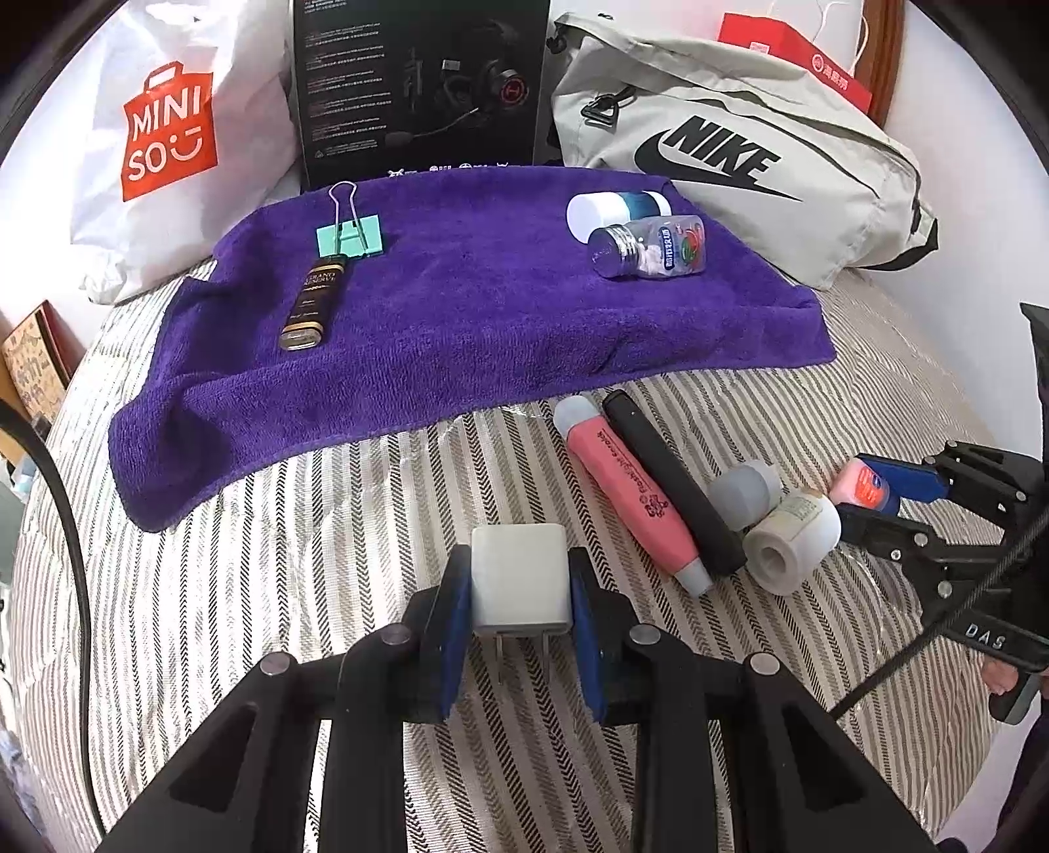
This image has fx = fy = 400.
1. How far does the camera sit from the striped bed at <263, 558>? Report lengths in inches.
4.8
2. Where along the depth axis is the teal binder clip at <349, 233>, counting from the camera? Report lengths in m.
0.211
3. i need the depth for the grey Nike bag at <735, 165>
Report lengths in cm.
23.0
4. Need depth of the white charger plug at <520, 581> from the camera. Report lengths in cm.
9.9
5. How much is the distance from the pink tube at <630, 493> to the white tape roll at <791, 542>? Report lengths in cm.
5.9
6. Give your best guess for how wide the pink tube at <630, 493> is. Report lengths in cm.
1.7
